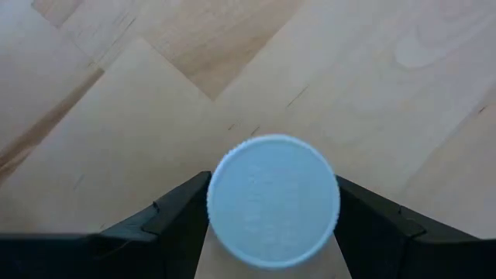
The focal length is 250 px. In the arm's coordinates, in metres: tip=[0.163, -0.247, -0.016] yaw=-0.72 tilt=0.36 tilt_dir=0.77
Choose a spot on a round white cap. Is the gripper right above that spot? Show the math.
Round white cap: at (273, 203)
Where the gripper would land: (272, 185)
Offset right in the image ~ -0.005 m
Offset up in the image ~ 0.001 m
Image right, in the arm's axes = (cos(yaw), sin(yaw)) = (cos(-0.72), sin(-0.72)) = (0.752, -0.659)
Image up, in the arm's axes = (-sin(yaw), cos(yaw)) = (0.659, 0.752)
Move = offset right * image right + offset up * image up = -0.005 * (0.752, -0.659) + 0.001 * (0.659, 0.752) = (-0.003, 0.004) m
Goal = tip + move = (0.163, -0.247) + (-0.003, 0.004) = (0.160, -0.243) m
Distance to move = sqrt((-0.003)**2 + 0.004**2) = 0.005 m
Lined up (within 0.02 m)? 0.005 < 0.02, so yes
